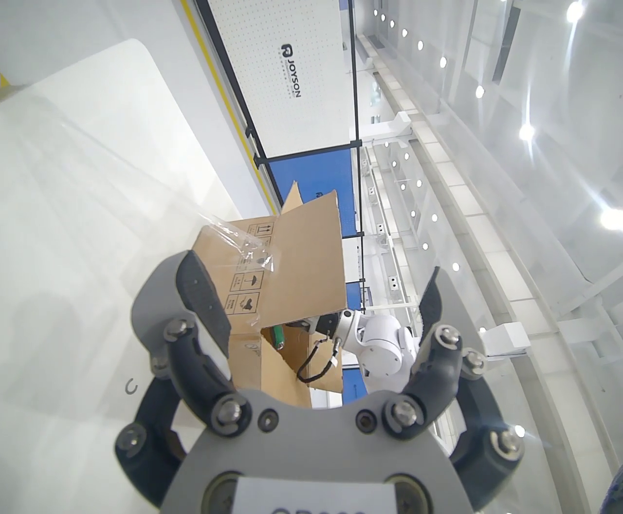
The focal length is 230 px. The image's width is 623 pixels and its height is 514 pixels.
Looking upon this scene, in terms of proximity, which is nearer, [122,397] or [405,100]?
[122,397]

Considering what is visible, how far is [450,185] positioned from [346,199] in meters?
4.03

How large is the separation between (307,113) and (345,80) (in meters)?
0.43

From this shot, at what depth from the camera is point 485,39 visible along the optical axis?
4.17m

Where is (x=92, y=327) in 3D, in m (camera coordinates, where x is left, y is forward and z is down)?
(0.248, 0.241, 0.077)

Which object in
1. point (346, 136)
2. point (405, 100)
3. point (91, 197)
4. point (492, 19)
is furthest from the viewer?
point (405, 100)

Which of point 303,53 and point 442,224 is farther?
point 442,224

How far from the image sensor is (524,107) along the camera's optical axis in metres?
3.87

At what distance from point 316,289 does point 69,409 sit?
282 millimetres

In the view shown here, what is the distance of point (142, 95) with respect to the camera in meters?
0.34

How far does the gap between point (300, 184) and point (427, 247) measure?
5.36 metres

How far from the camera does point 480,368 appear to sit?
0.248 feet

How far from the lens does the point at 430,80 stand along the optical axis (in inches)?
244.02

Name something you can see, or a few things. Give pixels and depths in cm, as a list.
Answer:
- box (301, 253): 34.4 cm

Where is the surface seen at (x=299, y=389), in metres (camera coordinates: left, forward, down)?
(0.032, 0.417, 0.240)

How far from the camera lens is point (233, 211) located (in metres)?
0.59

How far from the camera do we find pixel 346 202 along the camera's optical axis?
302.3 centimetres

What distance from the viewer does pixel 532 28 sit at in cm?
322.8
